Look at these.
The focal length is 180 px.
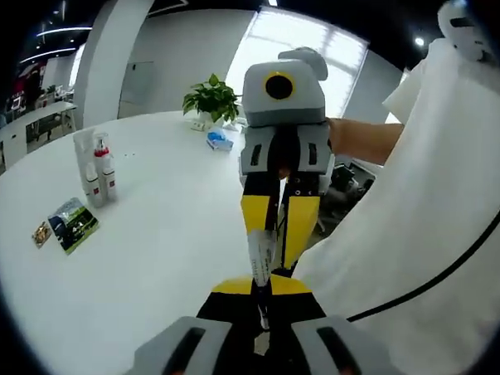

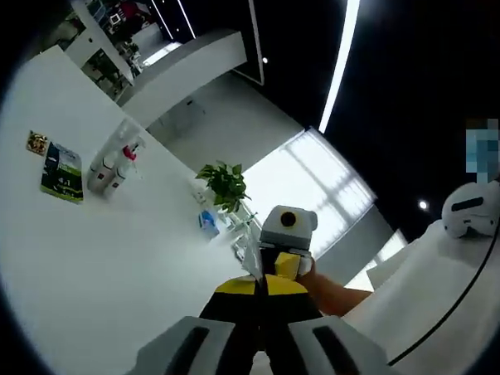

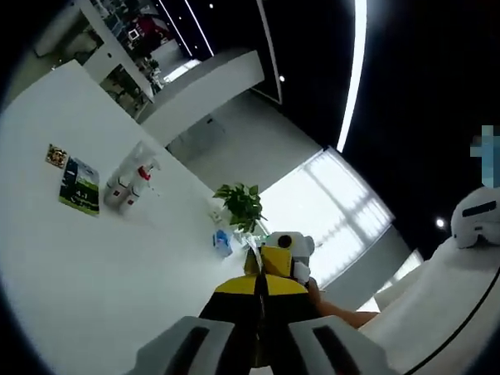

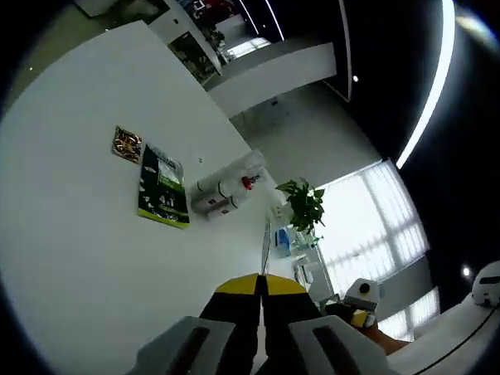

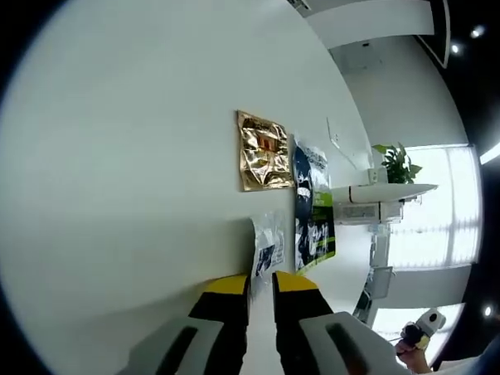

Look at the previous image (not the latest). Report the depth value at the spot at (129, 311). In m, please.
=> 0.133 m.
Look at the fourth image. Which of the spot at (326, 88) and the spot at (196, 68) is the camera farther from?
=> The spot at (326, 88).
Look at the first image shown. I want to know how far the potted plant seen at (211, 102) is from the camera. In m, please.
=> 0.960 m.
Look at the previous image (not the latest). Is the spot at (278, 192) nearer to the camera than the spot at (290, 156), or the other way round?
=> The spot at (278, 192).
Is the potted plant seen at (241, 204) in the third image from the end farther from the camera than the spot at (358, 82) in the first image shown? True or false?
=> False.
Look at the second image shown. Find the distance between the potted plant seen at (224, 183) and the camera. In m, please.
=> 1.124 m.
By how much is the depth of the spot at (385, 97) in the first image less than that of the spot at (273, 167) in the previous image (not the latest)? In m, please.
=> 1.152 m.
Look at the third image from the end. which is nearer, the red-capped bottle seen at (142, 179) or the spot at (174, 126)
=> The red-capped bottle seen at (142, 179).
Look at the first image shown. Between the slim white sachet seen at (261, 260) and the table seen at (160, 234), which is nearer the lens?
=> The slim white sachet.
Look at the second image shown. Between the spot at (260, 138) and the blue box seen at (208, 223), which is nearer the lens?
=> The blue box seen at (208, 223).
